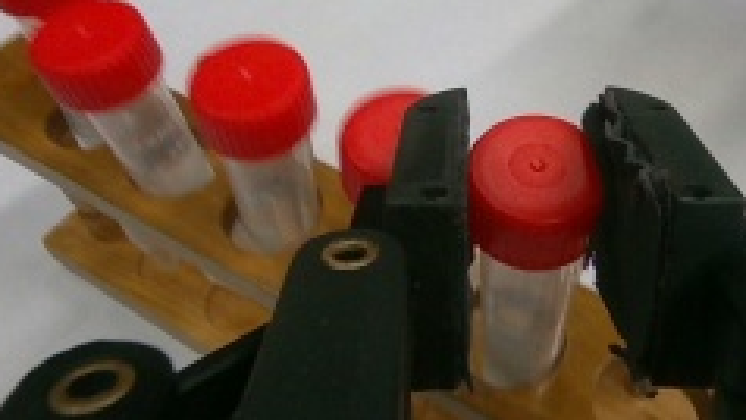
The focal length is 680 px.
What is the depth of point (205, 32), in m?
0.327
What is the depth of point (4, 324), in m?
0.225
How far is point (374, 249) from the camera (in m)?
0.071
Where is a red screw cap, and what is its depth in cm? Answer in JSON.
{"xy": [95, 48], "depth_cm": 12.3}
